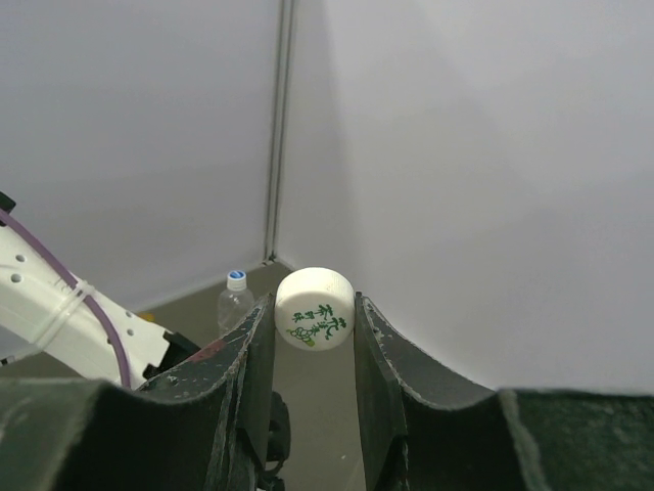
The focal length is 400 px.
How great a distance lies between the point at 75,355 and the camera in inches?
13.11

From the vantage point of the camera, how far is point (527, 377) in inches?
29.30

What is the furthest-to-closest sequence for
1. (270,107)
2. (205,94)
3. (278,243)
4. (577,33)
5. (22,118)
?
1. (278,243)
2. (270,107)
3. (205,94)
4. (22,118)
5. (577,33)

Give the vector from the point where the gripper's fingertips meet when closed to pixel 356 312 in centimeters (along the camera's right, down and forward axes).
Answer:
(1.3, 0.1, -1.7)

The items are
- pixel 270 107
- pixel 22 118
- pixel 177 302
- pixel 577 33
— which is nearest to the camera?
pixel 577 33

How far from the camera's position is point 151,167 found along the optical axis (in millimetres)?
826

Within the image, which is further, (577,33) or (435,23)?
(435,23)

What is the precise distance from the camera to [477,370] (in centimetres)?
81.4

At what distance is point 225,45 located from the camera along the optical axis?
829mm

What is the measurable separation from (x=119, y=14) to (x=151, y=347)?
0.607 m

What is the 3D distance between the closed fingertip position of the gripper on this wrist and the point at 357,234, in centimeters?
80.1

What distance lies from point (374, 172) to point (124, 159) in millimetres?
507

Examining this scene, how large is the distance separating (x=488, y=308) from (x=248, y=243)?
65.0cm

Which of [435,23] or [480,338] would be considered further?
[480,338]

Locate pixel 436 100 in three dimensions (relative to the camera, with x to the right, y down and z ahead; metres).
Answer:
(0.199, -0.268, 0.723)

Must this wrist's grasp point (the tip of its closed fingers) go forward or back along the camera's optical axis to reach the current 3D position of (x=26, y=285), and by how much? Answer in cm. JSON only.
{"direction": "forward", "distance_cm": 16.0}

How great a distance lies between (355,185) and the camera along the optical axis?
35.80 inches

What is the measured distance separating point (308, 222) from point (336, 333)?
915 millimetres

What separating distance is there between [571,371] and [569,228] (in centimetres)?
25.4

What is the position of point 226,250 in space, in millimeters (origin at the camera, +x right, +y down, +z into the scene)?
(-267, 3, 1067)

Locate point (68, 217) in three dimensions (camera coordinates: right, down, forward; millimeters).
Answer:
(-489, -60, 751)

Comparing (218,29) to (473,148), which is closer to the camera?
(473,148)

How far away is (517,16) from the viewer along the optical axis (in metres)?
0.594

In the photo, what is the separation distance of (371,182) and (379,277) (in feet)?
0.722

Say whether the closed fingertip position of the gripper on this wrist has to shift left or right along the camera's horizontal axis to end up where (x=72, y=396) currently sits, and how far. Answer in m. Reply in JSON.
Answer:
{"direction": "left", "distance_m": 0.018}

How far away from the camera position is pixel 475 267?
0.760 metres

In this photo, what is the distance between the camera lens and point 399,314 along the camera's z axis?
91.8cm
